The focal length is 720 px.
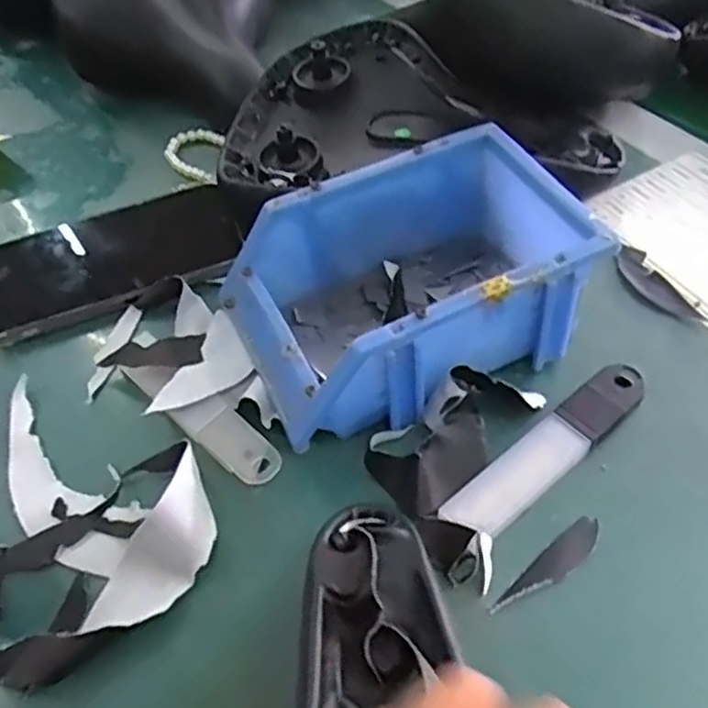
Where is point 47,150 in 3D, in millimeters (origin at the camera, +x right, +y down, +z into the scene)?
(-245, -162, 575)

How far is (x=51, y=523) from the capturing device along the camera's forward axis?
0.357m

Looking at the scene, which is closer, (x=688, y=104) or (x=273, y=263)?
(x=273, y=263)

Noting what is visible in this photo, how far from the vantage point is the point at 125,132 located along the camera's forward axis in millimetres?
604

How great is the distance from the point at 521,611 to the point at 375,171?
0.237 meters

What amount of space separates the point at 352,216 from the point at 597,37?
0.576 feet

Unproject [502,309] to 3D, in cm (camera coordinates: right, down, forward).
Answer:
(7.2, -2.2, 35.0)

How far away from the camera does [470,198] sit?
442 mm

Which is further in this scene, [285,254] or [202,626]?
[285,254]

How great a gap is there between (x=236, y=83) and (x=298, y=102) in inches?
4.26

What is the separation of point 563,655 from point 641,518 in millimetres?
77

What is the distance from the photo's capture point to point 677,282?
1.389 ft

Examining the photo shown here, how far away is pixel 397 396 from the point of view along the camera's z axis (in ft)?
1.153

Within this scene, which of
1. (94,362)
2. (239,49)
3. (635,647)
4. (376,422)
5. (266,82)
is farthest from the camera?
(239,49)

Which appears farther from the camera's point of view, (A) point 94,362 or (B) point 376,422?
(A) point 94,362

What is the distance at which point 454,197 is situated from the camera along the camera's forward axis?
1.435 ft

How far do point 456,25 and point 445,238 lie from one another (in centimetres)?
13.5

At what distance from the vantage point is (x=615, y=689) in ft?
0.948

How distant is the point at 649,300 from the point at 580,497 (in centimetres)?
14.3

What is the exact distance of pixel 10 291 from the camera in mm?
456

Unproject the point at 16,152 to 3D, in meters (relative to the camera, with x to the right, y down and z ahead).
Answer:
(-0.267, -0.159, 0.570)

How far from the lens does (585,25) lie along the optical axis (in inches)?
16.11

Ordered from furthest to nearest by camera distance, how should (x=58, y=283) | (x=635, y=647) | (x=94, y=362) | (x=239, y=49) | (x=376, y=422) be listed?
1. (x=239, y=49)
2. (x=58, y=283)
3. (x=94, y=362)
4. (x=376, y=422)
5. (x=635, y=647)
